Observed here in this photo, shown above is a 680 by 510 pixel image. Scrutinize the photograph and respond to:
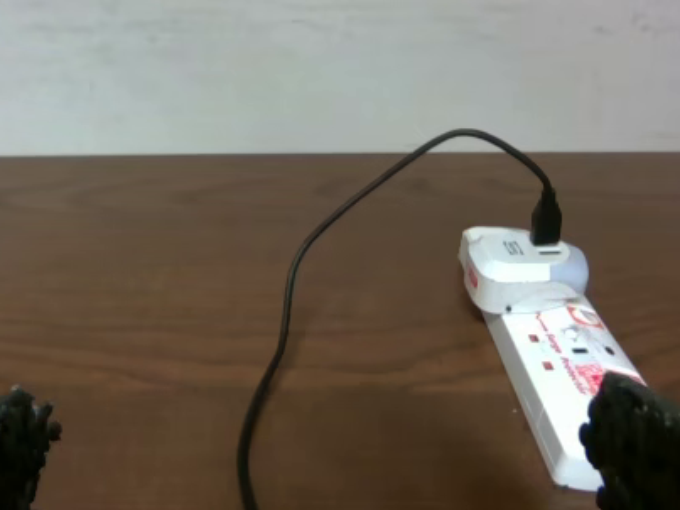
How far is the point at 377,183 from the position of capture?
51.6 cm

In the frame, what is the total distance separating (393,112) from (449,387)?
0.356 m

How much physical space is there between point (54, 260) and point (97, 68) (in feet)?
0.774

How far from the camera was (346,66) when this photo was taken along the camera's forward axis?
0.566 metres

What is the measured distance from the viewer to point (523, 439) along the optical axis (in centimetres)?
29.5

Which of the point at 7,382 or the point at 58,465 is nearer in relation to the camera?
the point at 58,465

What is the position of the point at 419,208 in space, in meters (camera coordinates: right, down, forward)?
(0.071, -0.042, 0.501)

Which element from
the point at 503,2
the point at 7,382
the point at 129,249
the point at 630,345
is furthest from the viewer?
the point at 503,2

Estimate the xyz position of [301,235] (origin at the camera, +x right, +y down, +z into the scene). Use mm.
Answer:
(-33, -17, 461)

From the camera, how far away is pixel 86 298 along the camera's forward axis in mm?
385

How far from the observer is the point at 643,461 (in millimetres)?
84

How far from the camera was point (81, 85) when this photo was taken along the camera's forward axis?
55.6cm

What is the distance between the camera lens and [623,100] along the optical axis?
1.966ft

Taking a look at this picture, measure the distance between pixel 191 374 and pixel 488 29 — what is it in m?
0.443

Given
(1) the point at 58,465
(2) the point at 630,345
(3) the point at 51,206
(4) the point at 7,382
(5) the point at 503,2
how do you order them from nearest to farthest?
(1) the point at 58,465 → (4) the point at 7,382 → (2) the point at 630,345 → (3) the point at 51,206 → (5) the point at 503,2

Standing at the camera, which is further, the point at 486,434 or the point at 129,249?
the point at 129,249

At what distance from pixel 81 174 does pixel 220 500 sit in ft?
1.367

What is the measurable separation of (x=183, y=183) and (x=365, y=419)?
337mm

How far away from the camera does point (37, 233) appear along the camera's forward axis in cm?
45.8

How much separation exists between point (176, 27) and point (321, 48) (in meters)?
0.147

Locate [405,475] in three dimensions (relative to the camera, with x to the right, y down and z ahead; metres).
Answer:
(0.032, 0.108, 0.276)

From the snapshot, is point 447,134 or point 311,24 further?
point 447,134

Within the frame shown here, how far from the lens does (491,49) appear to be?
1.853 ft
